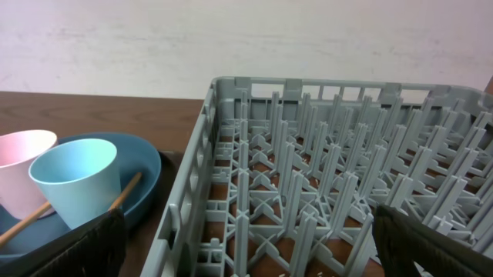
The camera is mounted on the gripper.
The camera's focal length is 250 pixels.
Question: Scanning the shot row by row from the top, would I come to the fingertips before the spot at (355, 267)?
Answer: yes

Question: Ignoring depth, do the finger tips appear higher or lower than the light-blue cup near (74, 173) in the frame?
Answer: lower

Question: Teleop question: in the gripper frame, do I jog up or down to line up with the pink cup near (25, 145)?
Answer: down

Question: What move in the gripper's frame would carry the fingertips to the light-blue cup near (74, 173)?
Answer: 19.4 cm left, 8.3 cm down, 16.6 cm forward

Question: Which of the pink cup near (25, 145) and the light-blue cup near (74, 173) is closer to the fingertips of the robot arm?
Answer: the light-blue cup

